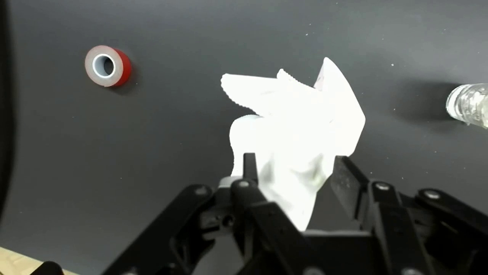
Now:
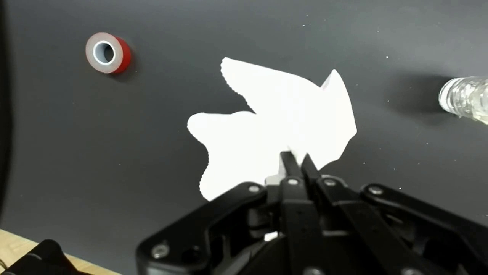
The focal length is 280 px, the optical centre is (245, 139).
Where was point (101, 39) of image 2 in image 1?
[100, 52]
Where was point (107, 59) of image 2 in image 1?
[107, 72]
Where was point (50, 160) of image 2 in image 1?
[50, 175]
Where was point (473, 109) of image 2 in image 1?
[483, 117]
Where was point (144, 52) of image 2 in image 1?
[145, 64]
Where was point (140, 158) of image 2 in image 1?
[142, 171]
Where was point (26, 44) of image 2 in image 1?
[24, 58]
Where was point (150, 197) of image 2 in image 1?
[152, 211]
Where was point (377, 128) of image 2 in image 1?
[384, 136]
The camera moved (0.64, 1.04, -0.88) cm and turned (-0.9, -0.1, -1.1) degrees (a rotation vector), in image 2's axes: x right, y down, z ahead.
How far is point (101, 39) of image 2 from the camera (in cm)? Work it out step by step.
Match in image 1: (100, 52)
Lens distortion: small
Without the rotation = (100, 52) rotated by (0.9, 0.1, 1.1) degrees = (102, 44)
Parallax in y = 44 - 39 = 5 px, too small to triangulate
Estimated depth ≈ 37.5 cm
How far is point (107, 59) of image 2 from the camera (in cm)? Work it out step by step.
Match in image 1: (107, 72)
Lens distortion: small
Without the rotation = (107, 72) rotated by (0.9, 0.1, 1.1) degrees = (108, 65)
Parallax in y = 65 - 59 = 6 px, too small to triangulate
Estimated depth ≈ 40.3 cm
